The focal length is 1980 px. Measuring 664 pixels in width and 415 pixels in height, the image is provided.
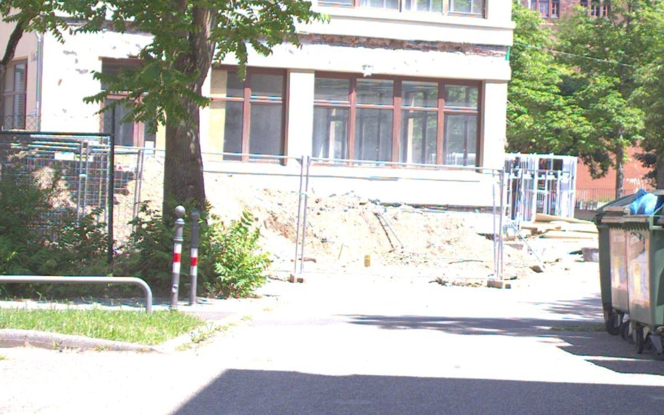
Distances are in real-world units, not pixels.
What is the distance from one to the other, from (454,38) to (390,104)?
2.54 m

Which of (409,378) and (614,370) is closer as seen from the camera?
(409,378)

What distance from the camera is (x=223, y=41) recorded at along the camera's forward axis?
23315 millimetres

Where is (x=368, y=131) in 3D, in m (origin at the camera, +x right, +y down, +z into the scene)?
(0.97, -2.02, 53.16)

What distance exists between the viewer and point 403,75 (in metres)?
53.6

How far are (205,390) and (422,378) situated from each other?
72.3 inches

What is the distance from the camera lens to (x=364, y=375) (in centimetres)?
1431

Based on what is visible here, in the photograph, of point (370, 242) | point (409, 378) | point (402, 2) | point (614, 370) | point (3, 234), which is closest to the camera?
point (409, 378)

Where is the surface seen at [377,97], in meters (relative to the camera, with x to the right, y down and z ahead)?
(1.22, -2.94, 53.30)

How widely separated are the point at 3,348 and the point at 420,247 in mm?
25791

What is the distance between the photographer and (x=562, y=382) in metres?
14.3

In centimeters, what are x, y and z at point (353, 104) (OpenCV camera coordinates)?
(56, -275, 5302)

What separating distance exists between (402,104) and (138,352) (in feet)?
127

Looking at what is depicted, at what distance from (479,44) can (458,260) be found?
15792 millimetres

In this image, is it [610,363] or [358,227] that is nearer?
[610,363]

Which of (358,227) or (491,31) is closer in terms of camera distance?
(358,227)

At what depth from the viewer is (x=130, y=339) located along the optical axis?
15.9m

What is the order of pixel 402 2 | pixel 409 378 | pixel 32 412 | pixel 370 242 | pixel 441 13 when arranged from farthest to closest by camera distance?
pixel 402 2, pixel 441 13, pixel 370 242, pixel 409 378, pixel 32 412

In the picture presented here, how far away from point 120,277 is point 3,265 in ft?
4.60

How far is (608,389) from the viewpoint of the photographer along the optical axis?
45.6 ft

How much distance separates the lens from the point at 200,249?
64.6ft

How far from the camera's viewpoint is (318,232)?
135 ft

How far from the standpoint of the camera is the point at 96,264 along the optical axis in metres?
22.9
